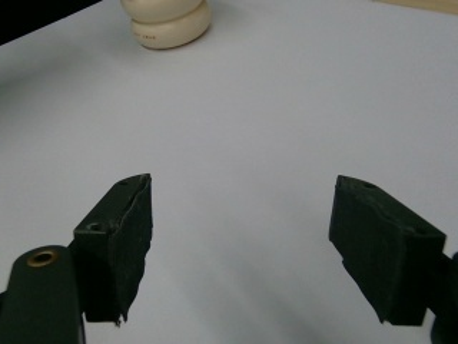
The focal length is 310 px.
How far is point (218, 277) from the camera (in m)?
0.18
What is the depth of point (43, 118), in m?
0.34
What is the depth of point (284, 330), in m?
0.16
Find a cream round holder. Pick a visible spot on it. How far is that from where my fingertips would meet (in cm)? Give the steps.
Where the fingertips would meet: pixel (236, 190), depth ≈ 11.2 cm
Cream round holder: pixel (171, 22), depth ≈ 35.3 cm
Ahead = object depth - fingertip depth = 35.3 - 11.2 = 24.1 cm
Right of the fingertips ≈ -5.5 cm
Down from the fingertips ≈ -17.7 cm
Straight-line distance = sqrt(ahead^2 + right^2 + down^2) = sqrt(24.1^2 + (-5.5)^2 + (-17.7)^2) = 30.4 cm
